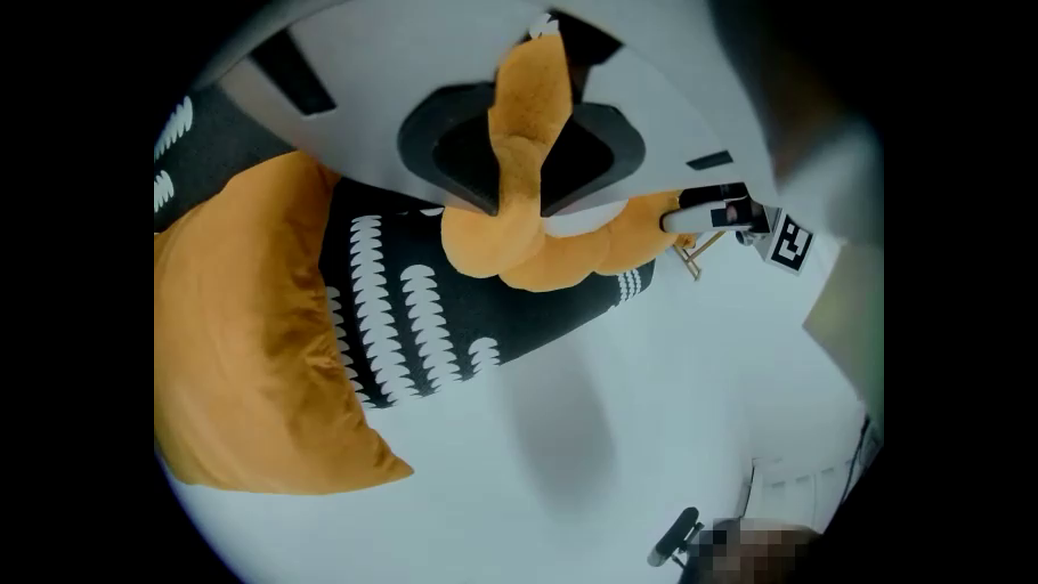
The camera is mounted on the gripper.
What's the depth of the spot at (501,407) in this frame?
I'd estimate 0.265 m.
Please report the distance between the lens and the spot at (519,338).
Looks like 0.289 m.
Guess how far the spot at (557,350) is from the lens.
Looks like 0.358 m.
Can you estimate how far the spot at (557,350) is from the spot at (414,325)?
About 0.279 m.
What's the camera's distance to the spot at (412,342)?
Around 0.203 m.
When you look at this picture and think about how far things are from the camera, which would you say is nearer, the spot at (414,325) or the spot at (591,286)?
That would be the spot at (414,325).
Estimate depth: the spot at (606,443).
The spot at (606,443) sits about 0.285 m away.
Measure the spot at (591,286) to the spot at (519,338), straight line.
I get 0.234 m.
